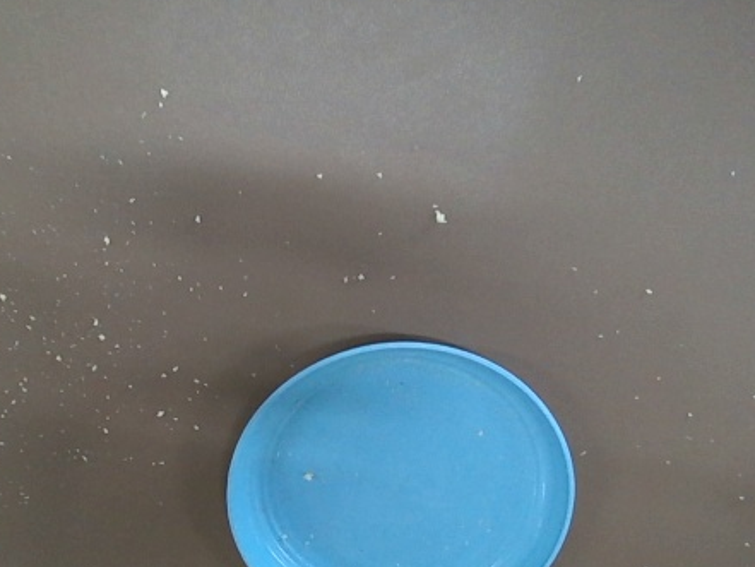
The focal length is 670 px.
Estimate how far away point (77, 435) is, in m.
0.40
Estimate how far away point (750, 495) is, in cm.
39.8
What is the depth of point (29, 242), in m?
0.36
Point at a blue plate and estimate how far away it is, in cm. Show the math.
Location: (403, 482)
Opposite edges: (228, 491), (574, 491)
Apparent span = 574 - 228 = 346 px
Actual span ≈ 19.5 cm
Distance = focal length × actual span / apparent span = 670 × 19.5 / 346 = 37.8 cm
